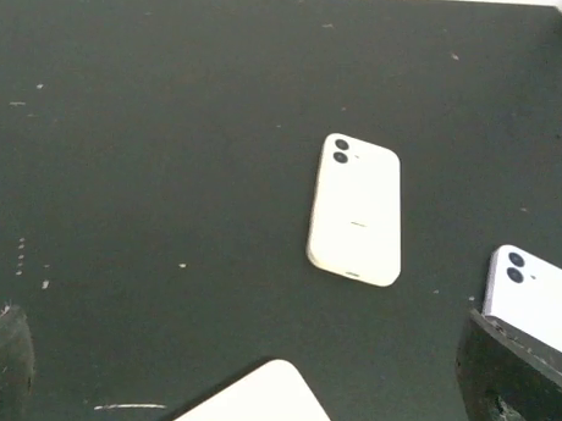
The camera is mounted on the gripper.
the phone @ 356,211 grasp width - 80 mm
